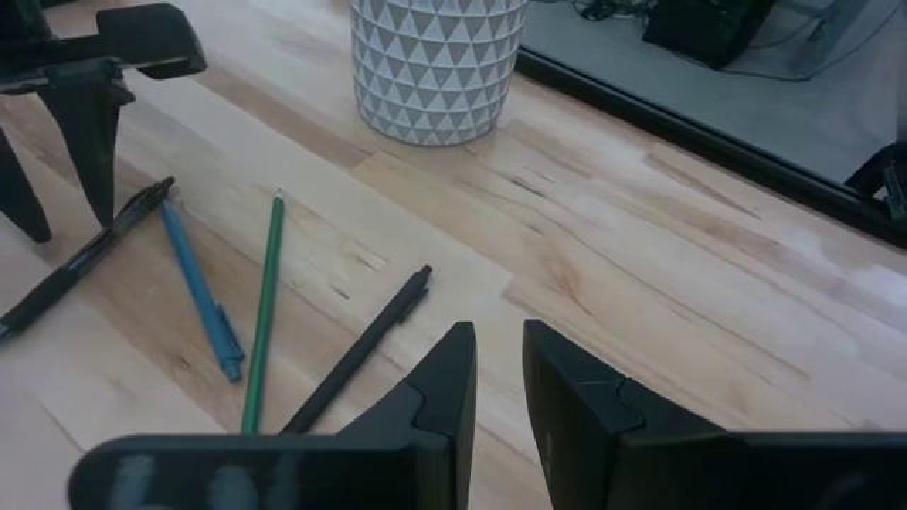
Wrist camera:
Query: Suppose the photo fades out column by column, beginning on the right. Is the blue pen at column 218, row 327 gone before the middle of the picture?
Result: no
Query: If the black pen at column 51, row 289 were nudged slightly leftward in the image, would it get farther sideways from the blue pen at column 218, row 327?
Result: yes
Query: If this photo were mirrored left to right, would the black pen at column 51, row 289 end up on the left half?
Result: no
